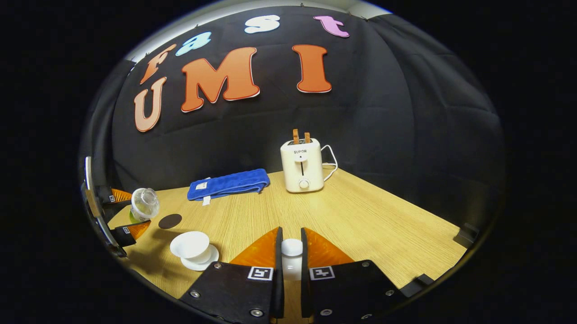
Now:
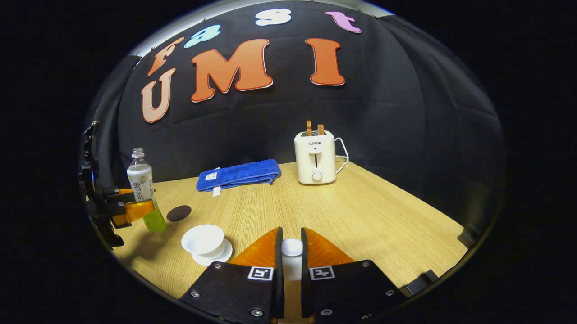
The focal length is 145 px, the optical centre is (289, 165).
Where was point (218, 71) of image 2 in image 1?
[207, 80]
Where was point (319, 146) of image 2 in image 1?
[305, 154]
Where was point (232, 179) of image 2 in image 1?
[221, 189]
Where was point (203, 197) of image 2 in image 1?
[193, 206]
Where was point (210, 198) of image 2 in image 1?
[200, 207]
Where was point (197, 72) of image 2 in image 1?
[186, 82]
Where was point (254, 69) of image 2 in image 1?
[241, 78]
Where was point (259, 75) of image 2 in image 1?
[247, 84]
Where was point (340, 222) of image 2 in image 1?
[326, 229]
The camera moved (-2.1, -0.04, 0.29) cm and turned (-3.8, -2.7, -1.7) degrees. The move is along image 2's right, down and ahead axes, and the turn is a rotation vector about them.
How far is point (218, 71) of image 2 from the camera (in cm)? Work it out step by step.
Same point in image 1: (207, 80)
Lens distortion: too large to triangulate
Depth ≈ 47.2 cm
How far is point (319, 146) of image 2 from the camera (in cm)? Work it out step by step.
Same point in image 1: (305, 154)
Lens distortion: small
Without the rotation = (305, 154) rotated by (3.8, 2.7, 1.7) degrees = (313, 145)
Parallax in x = 313 − 319 = -6 px, too small to triangulate
Depth ≈ 42.1 cm
